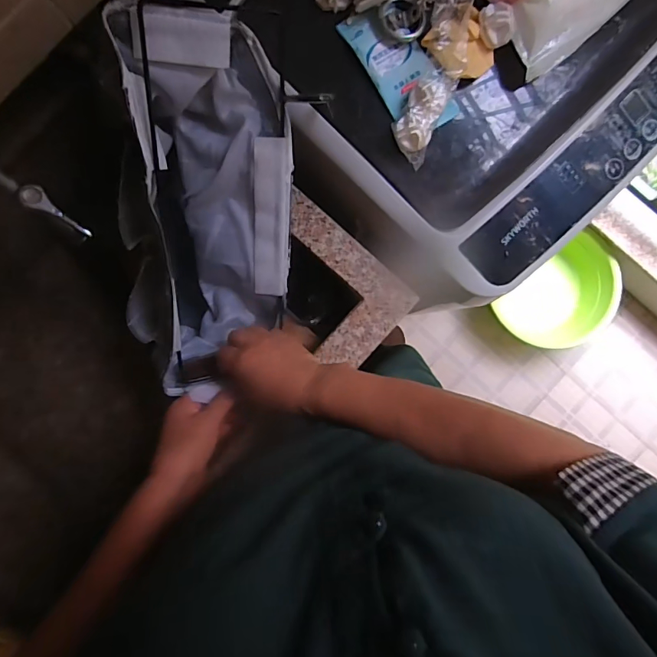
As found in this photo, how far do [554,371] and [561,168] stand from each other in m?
0.99

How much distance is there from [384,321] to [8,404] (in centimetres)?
65.3

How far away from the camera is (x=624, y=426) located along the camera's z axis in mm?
1319

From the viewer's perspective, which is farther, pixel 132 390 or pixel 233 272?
pixel 132 390

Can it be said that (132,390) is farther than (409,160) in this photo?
Yes

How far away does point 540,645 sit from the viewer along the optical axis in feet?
0.57

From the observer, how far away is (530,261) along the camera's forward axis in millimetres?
453

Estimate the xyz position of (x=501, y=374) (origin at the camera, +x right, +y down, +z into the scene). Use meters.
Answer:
(0.511, 0.130, 1.289)

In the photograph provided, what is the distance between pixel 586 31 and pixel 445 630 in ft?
1.67

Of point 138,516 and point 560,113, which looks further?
point 560,113

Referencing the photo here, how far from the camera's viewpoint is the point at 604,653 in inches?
6.75

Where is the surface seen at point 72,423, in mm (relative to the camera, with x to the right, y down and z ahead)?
(-413, 150, 708)

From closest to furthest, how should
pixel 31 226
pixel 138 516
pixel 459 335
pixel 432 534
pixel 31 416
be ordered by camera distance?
pixel 432 534 → pixel 138 516 → pixel 31 226 → pixel 31 416 → pixel 459 335

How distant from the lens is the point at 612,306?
1.18m

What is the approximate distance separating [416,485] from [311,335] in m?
0.36

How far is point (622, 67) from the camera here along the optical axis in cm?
41.6

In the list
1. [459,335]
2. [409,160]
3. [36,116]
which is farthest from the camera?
[459,335]

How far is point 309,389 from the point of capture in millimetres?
394

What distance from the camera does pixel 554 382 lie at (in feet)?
4.24

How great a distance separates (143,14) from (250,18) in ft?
0.41

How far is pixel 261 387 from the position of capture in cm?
41.5

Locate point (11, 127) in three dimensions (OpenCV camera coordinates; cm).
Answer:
(-34.9, -22.3, 45.3)

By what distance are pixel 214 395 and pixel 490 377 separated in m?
1.01
